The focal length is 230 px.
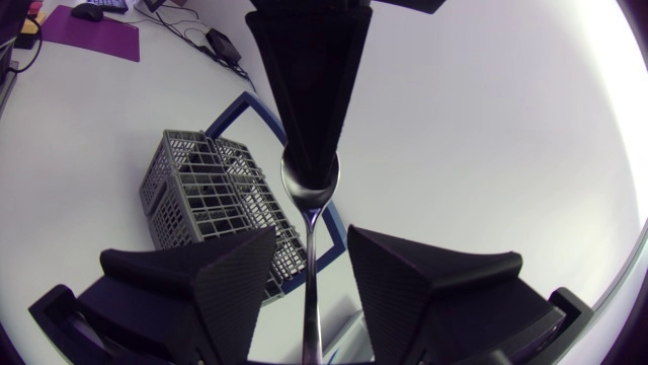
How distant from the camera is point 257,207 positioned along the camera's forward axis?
0.28m

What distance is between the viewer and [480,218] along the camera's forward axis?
1.874 ft

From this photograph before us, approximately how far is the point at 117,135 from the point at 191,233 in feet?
0.85

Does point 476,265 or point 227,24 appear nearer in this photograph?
point 476,265

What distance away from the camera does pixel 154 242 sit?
0.24m

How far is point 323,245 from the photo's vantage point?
57.2 centimetres

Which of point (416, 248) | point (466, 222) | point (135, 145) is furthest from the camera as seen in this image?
point (466, 222)

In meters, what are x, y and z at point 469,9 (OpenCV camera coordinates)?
(0.569, -0.593, 0.544)

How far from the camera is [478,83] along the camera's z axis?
56.6 cm

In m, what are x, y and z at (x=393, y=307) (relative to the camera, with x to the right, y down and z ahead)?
(0.027, 0.047, 0.067)

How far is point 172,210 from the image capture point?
216mm

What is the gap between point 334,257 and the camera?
0.650 ft

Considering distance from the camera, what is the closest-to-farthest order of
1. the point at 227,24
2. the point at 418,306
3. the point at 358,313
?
the point at 418,306 < the point at 358,313 < the point at 227,24

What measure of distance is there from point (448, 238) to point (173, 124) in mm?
810

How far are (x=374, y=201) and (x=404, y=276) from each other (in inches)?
27.17

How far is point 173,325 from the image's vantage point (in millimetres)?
38

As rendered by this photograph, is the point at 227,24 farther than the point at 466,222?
Yes

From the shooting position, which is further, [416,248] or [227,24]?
[227,24]

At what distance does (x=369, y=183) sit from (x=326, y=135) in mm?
661

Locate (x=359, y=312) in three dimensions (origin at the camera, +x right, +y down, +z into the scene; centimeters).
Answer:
(9.2, 28.9, 39.9)

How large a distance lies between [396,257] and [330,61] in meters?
0.08

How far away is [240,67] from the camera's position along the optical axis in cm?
95.2

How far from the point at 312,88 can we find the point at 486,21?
907 mm
